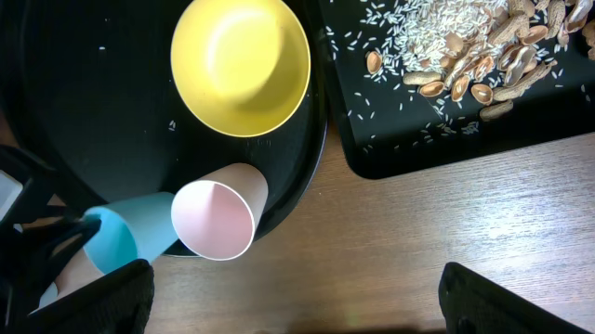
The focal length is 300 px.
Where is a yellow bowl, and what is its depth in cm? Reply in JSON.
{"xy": [240, 50], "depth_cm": 28.5}
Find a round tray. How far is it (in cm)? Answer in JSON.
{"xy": [94, 107], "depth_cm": 33.8}
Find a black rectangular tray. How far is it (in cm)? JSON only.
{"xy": [550, 116], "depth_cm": 26.1}
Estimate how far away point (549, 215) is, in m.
0.294
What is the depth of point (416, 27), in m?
0.258
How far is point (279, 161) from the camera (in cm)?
31.8
